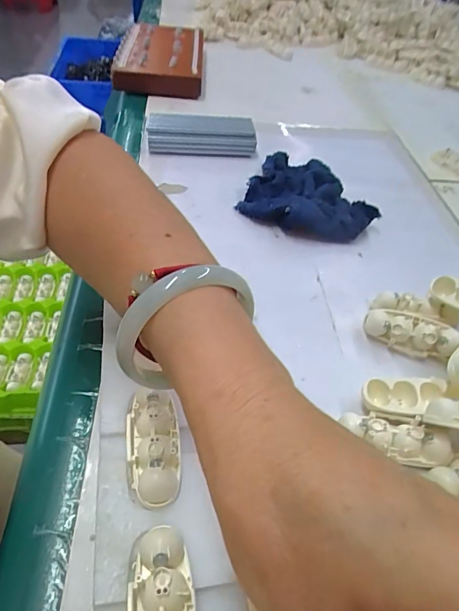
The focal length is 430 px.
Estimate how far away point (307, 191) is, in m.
0.398
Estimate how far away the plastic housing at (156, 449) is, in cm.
21.2
